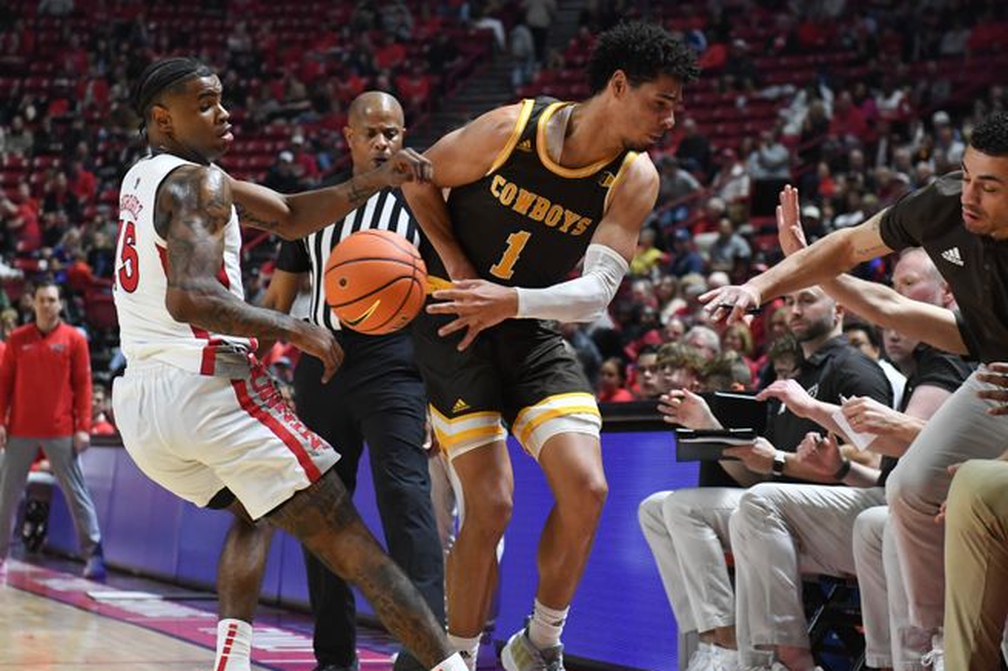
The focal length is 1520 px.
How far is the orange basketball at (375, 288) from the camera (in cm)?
441.4
